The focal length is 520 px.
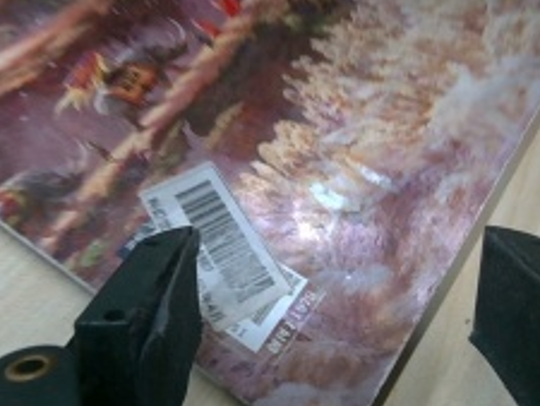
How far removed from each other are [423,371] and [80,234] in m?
0.08

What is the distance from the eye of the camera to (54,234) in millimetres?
121

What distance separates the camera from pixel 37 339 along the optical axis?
0.12 m

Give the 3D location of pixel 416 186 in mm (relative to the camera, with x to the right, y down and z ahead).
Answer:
(36, -4, 126)

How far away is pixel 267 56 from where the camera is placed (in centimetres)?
14.9

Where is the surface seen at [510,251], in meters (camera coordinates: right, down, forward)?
(0.039, 0.008, 0.083)

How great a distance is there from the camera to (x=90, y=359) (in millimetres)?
65

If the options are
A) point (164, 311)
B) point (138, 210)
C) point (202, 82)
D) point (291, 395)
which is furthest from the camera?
point (202, 82)

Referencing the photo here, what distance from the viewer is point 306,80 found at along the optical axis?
144 millimetres

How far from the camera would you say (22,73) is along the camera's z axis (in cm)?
14.6

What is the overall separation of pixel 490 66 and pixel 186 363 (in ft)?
0.39

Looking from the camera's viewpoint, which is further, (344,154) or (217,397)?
(344,154)

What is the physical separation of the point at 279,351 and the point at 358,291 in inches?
0.86

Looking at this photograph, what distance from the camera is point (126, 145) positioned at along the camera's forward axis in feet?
0.44

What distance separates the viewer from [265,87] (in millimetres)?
143

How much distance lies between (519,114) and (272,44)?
71 millimetres

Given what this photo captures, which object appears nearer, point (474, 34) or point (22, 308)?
point (22, 308)

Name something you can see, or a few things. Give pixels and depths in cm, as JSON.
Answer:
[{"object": "barcode label", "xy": [226, 246], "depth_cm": 11.9}]
